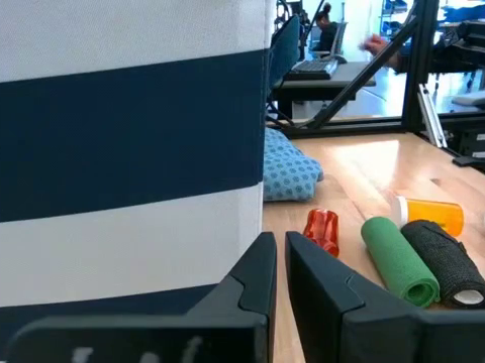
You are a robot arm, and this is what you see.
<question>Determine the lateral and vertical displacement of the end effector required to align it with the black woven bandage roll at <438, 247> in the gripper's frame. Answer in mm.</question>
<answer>Right 171 millimetres, then down 105 millimetres.</answer>
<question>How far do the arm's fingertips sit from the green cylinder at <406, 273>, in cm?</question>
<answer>22.1 centimetres.</answer>
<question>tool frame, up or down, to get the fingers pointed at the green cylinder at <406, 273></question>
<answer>Down.</answer>
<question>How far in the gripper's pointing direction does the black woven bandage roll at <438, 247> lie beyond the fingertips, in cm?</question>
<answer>17.4 centimetres.</answer>
